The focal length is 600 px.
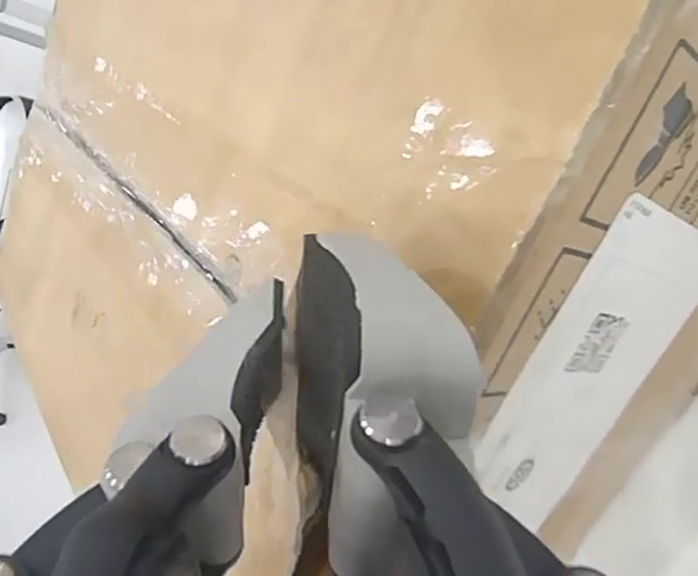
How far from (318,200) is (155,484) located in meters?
0.085

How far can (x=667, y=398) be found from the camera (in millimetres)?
195

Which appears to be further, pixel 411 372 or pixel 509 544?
pixel 411 372

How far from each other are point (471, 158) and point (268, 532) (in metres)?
0.090

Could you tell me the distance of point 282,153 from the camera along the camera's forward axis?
15.7cm

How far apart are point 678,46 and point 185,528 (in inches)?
4.55

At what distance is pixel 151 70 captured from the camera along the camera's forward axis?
0.208 metres

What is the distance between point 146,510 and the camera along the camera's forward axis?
7.4 cm

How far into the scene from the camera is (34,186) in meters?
0.282

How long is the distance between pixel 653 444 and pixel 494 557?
0.571 ft

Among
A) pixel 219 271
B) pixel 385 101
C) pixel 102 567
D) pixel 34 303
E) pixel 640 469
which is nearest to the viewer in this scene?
pixel 102 567

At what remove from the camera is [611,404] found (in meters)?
0.170

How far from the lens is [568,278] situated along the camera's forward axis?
125 millimetres

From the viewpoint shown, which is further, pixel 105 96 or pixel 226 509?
pixel 105 96

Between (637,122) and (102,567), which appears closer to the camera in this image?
(102,567)

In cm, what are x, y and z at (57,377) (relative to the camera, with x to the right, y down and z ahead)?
(-12.3, 3.8, 24.2)

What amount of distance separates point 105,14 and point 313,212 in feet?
0.534

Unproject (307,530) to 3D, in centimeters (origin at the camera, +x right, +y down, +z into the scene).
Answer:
(-0.9, 5.0, 12.3)

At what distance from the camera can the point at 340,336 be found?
0.346 feet

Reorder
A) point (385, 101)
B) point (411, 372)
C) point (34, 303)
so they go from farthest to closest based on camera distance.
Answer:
point (34, 303)
point (385, 101)
point (411, 372)

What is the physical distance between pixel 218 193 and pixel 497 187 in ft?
0.293

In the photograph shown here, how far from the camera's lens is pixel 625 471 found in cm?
21.3

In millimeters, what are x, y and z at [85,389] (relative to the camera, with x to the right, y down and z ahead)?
(-102, 39, 222)
